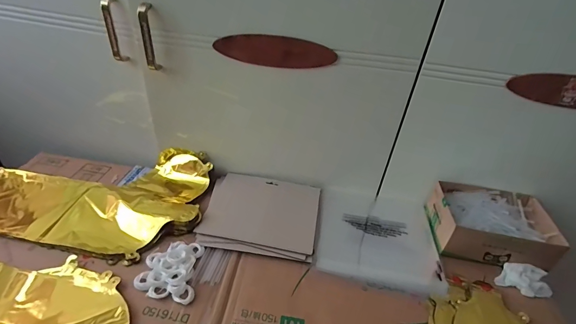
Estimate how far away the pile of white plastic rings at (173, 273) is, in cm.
48.1
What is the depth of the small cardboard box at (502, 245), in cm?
58.1
